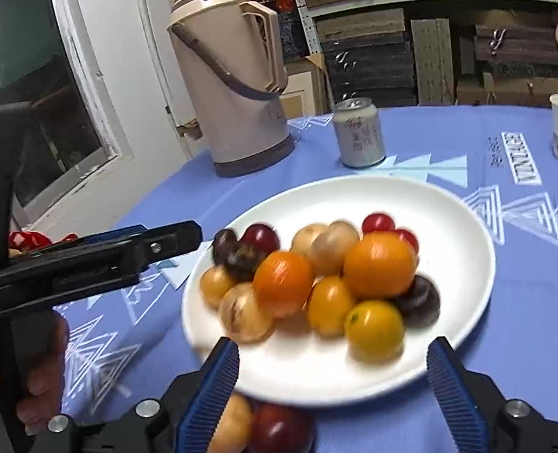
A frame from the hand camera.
How far does the camera sit from the tan fruit at 232,427?
Options: 14 inches | 7 inches
Answer:
7 inches
Distance between the drink can at 360,134 and the red fruit at 282,431 please
Options: 27 inches | 15 inches | 4 inches | 8 inches
Answer:
15 inches
Estimate the distance between the camera and the tall beige thermos at 235,83.
Options: 13 inches | 19 inches
Answer:
19 inches
Tell me the distance between the tan fruit at 232,427 and the tall beige thermos at 235,83.
Options: 5 inches | 9 inches | 18 inches
Answer:
18 inches
How far is the white plate at 456,239 from me, looking through this camera?
Options: 10 inches | 5 inches
Answer:
10 inches
Next: the red fruit at 282,431 or the drink can at 360,134, which is closer to the camera?
Options: the drink can | the red fruit
Answer:
the red fruit
